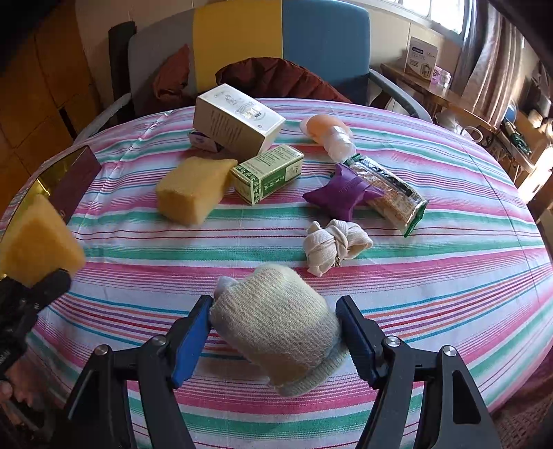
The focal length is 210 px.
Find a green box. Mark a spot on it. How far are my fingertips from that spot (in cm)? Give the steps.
Where the fingertips would meet: pixel (276, 299), depth ≈ 12.9 cm
Green box: pixel (268, 173), depth ≈ 18.7 cm
Forward = object depth - fingertip depth = 18.7 - 12.9 = 5.8 cm
Right of the fingertips ≈ -0.7 cm
Down from the fingertips ≈ -9.8 cm
Distance = sqrt(forward^2 + right^2 + down^2) = sqrt(5.8^2 + (-0.7)^2 + (-9.8)^2) = 11.4 cm
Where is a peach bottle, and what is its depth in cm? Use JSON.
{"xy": [332, 135], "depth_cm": 22.9}
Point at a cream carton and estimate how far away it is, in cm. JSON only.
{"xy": [238, 121], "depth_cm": 19.5}
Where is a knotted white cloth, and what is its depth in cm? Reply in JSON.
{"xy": [334, 245], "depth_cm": 15.2}
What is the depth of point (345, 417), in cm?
10.1
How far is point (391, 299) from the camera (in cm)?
14.8
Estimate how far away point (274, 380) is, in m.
0.094
